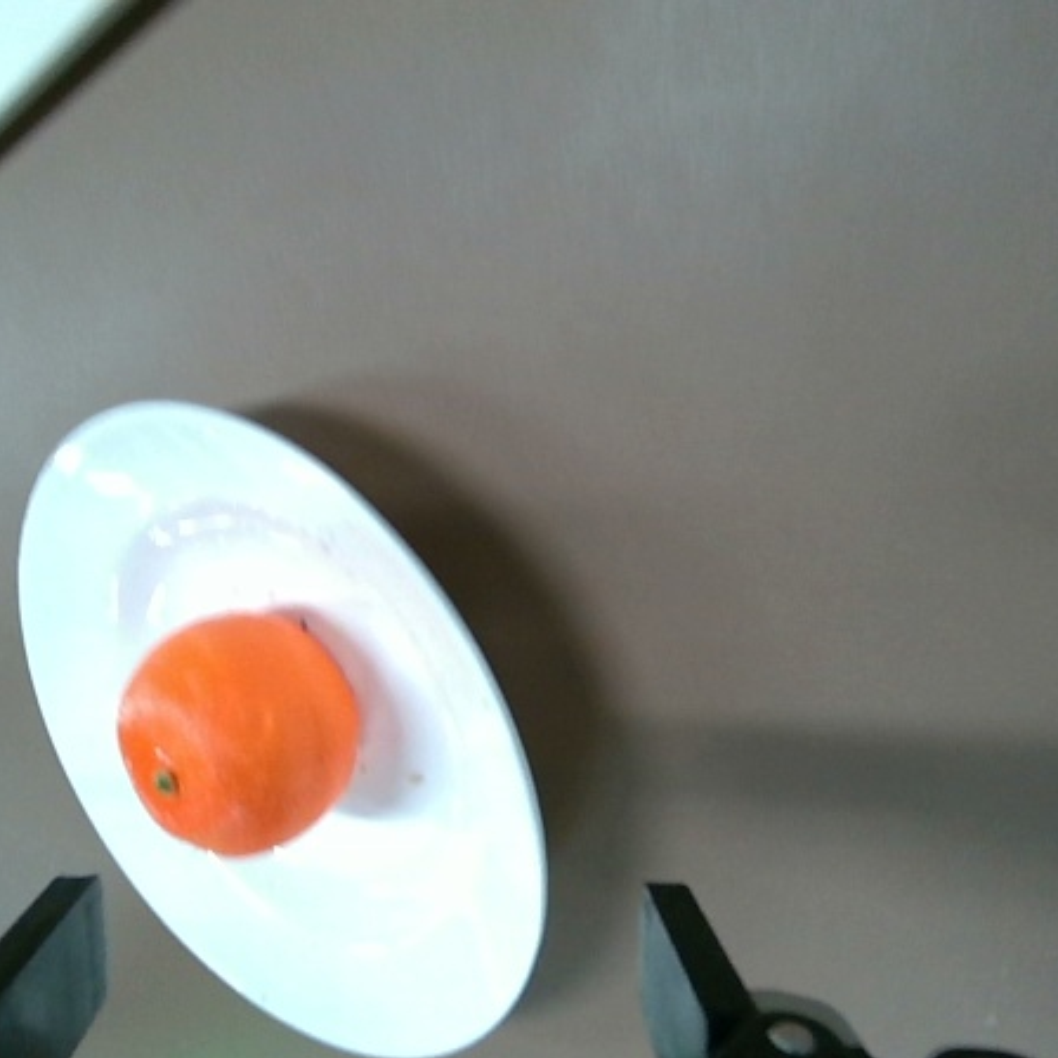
How wide is the orange located at 237,714, so I know how far to open the claw in cm? A rough figure will do.
7
Could you figure out which of the orange located at 237,714 and the plate located at 383,931 is farther away?
plate
